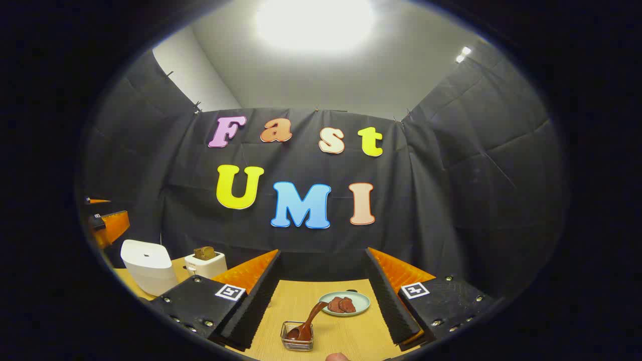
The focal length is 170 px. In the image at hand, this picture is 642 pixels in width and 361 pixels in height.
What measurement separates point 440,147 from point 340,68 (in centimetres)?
184.2

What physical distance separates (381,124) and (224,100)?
2551 mm

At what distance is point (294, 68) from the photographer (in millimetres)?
1739

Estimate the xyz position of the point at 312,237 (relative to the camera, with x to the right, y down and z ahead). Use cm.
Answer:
(-5.9, 35.2, 87.8)

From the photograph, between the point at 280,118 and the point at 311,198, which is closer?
the point at 311,198

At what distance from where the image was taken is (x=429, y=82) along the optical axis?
4.973 feet

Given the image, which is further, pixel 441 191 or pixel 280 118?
pixel 280 118

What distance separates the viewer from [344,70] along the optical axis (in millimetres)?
1703

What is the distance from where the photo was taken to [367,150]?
1136 millimetres

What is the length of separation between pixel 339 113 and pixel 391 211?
0.990 metres

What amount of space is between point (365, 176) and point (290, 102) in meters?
2.277

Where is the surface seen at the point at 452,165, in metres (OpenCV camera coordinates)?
(0.750, -0.118, 0.699)

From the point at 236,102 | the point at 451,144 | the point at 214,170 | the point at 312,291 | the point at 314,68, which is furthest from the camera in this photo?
the point at 236,102

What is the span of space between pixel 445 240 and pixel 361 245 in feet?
1.635

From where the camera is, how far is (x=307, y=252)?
0.842 m

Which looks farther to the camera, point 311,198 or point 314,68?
point 314,68

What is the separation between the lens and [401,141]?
3.854 feet

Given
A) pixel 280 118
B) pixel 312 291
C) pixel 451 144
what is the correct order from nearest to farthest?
pixel 312 291 < pixel 451 144 < pixel 280 118

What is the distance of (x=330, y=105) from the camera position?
2.481 metres

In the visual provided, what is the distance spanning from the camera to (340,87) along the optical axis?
2.057m

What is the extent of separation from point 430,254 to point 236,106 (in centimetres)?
347.0

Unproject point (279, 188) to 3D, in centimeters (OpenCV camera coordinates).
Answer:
(-26.4, 3.8, 95.8)

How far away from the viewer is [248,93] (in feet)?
7.142
